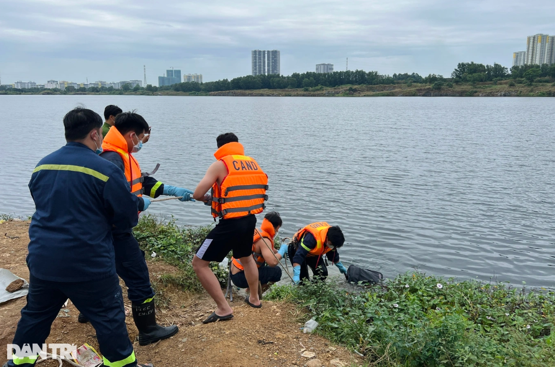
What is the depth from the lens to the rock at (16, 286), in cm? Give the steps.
Opposite edges: (5, 290), (24, 281)
True span across the view ≈ 23.9 cm
Span in pixels = √((24 − 5)² + (290 − 281)²) = 21 px
Focal length ≈ 440 px
Distance = focal length × true span ÷ span in pixels = 440 × 23.9 ÷ 21 = 500.8 cm
